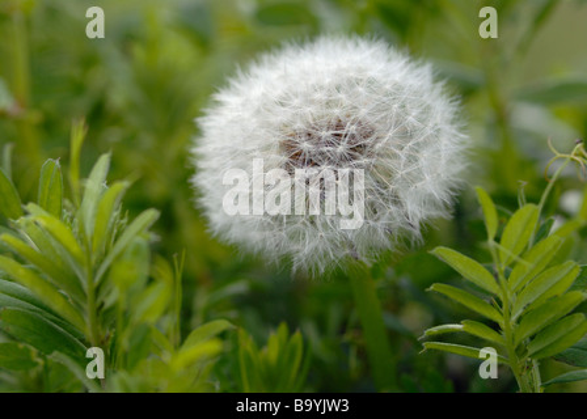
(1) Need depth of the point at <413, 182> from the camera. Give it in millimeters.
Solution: About 167 millimeters.
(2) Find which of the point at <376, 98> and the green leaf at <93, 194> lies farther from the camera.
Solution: The point at <376, 98>.
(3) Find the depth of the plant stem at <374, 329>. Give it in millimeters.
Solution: About 174 millimeters.
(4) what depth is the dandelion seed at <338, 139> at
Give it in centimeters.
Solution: About 17.0 centimeters.
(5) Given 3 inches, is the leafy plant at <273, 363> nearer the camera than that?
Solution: No.
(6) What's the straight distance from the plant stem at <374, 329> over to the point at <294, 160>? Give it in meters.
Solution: About 0.036 meters.
